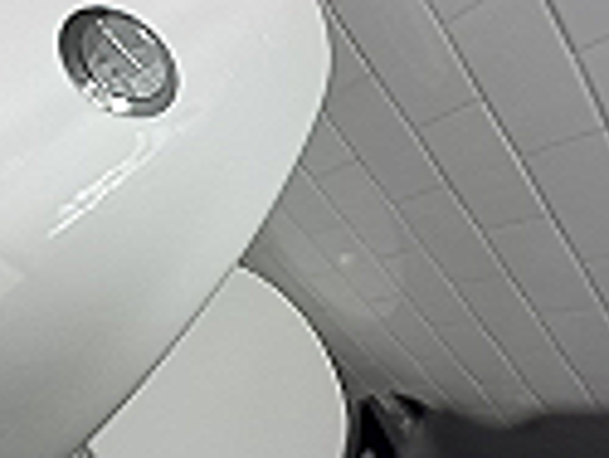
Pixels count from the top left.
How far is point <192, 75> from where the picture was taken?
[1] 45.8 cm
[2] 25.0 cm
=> [2]
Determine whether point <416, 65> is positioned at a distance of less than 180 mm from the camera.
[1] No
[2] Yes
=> [1]
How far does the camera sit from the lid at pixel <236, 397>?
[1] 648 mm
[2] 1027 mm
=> [1]
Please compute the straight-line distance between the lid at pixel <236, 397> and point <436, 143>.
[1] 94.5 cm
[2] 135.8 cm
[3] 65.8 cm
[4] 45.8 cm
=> [4]
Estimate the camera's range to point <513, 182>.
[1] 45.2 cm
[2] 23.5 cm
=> [1]
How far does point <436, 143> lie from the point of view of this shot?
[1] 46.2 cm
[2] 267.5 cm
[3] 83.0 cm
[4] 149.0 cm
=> [1]
